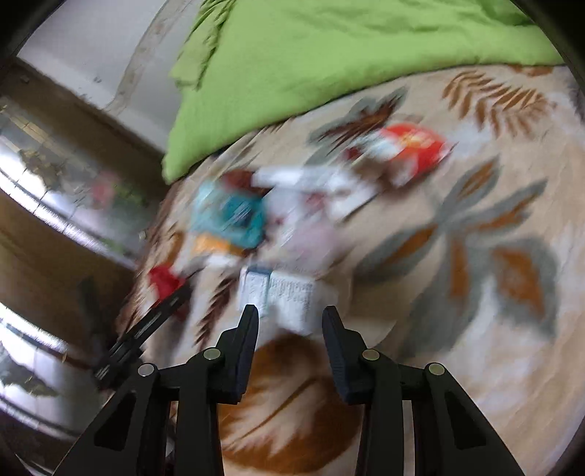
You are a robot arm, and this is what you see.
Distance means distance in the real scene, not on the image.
The spot at pixel (150, 85) lies at a distance from the spot at pixel (407, 148) of about 43.8 in.
The spot at pixel (326, 386) has a depth from the camera of 4.9 in.
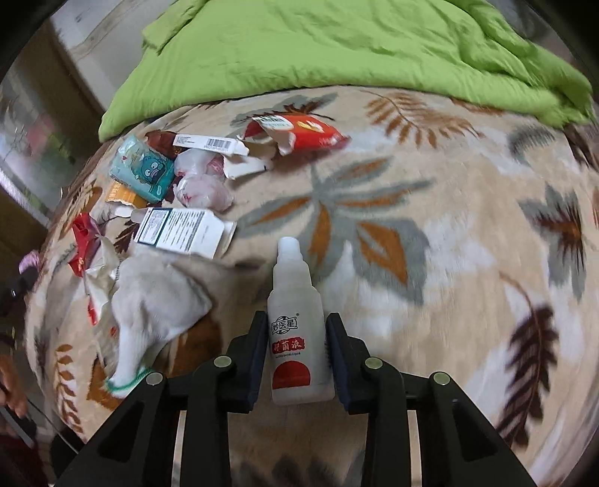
The spot at pixel (100, 287) lies at a distance from the spot at pixel (254, 238) of about 5.1 in.
The spot at pixel (100, 287) has a depth from the camera of 5.0 in.
